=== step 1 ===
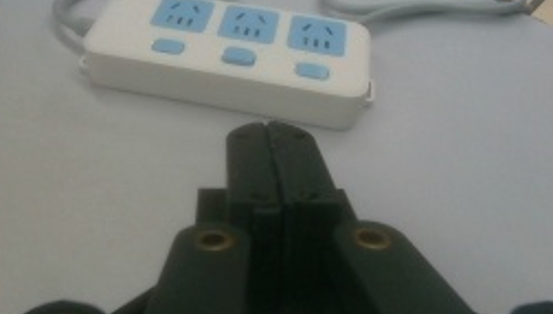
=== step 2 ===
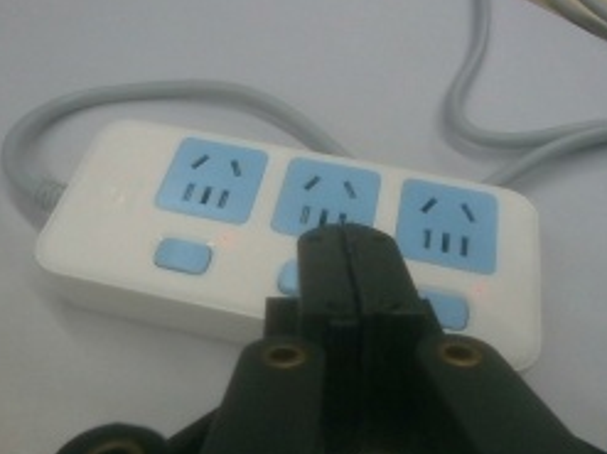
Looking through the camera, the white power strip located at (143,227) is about 18.1 centimetres away.
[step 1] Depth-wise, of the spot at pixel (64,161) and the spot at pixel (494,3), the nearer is the spot at pixel (64,161).
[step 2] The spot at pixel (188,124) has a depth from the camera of 24.9 centimetres.
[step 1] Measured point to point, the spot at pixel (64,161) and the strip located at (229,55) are 10.8 centimetres apart.
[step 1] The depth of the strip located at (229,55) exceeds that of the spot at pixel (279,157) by 16.6 centimetres.
